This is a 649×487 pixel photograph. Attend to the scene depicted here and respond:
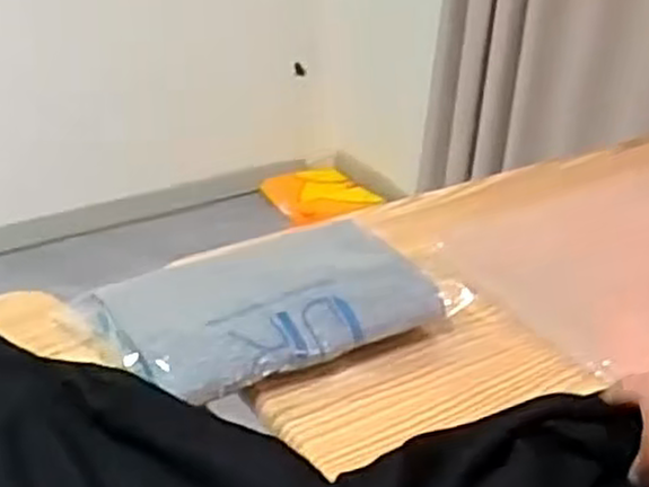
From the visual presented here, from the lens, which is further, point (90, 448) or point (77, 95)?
point (77, 95)

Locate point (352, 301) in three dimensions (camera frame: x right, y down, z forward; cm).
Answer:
(2.2, 4.5, 66.7)

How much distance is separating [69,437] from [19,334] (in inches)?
5.95

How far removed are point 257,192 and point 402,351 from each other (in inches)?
77.12

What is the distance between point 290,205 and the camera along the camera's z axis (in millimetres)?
2592

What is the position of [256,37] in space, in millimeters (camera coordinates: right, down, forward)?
(-190, -577, 2434)

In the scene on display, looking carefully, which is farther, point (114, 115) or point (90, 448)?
point (114, 115)

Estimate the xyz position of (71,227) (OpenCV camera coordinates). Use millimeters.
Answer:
(-707, -46, 2397)

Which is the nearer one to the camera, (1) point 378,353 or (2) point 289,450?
(2) point 289,450

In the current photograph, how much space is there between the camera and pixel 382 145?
2.535 meters

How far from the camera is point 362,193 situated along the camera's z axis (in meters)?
2.590

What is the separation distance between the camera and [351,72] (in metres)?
2.456

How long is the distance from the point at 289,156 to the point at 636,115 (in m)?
1.176

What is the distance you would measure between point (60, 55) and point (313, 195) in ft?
2.683

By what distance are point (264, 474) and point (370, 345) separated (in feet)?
0.561

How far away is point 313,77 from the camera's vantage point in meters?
2.465

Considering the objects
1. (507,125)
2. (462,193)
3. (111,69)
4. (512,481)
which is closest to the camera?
(512,481)

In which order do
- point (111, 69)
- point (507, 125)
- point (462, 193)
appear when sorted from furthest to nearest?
point (111, 69) → point (507, 125) → point (462, 193)

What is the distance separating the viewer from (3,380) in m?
0.588

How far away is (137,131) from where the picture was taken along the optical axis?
96.58 inches

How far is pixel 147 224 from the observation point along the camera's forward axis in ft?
8.394

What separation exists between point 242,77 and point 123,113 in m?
0.352

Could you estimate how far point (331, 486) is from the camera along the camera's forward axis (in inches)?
20.22
